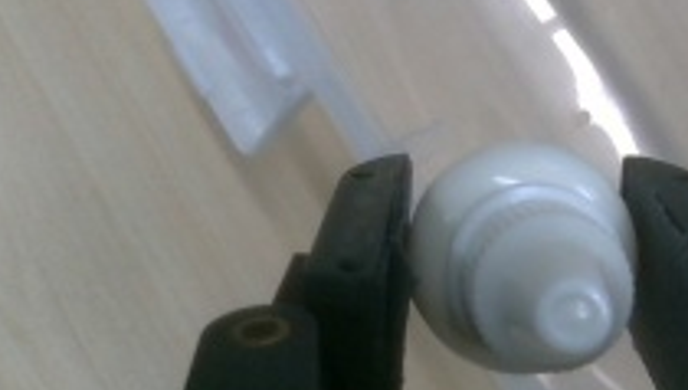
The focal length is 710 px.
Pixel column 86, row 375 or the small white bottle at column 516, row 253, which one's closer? small white bottle at column 516, row 253
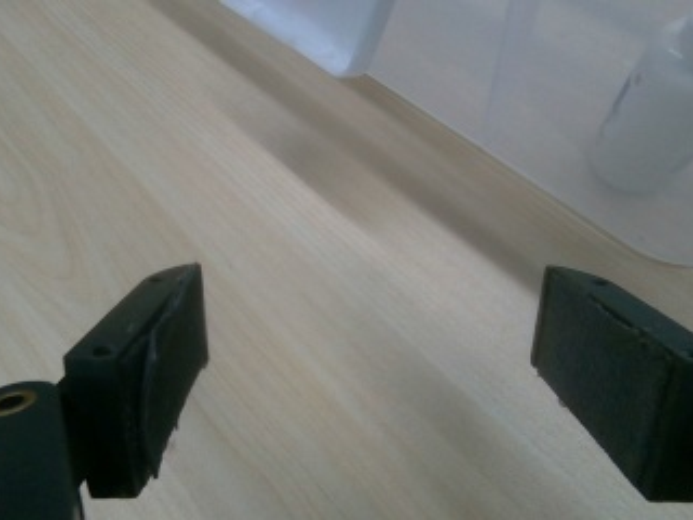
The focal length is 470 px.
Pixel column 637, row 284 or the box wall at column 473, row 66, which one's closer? pixel column 637, row 284
